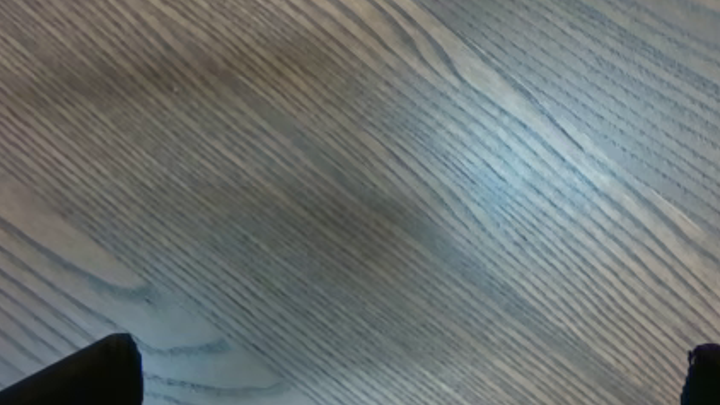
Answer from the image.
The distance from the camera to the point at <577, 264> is 23.4 centimeters.
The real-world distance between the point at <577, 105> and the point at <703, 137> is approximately 5.9 centimeters.
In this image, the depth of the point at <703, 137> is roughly 22.7 centimeters.
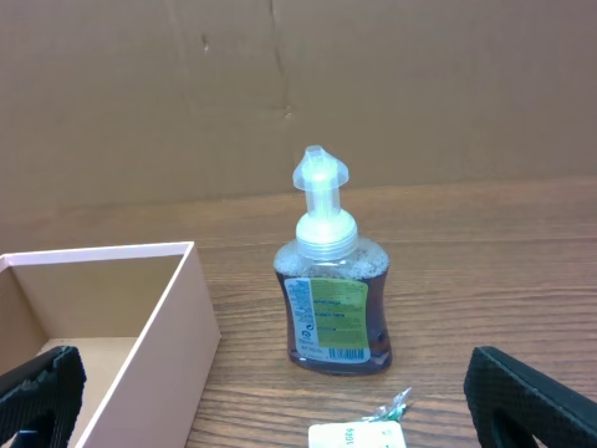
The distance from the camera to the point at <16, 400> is 6.9 centimeters.
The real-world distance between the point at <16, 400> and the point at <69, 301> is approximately 34.2 centimeters.
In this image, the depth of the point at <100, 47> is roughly 56.5 centimeters.
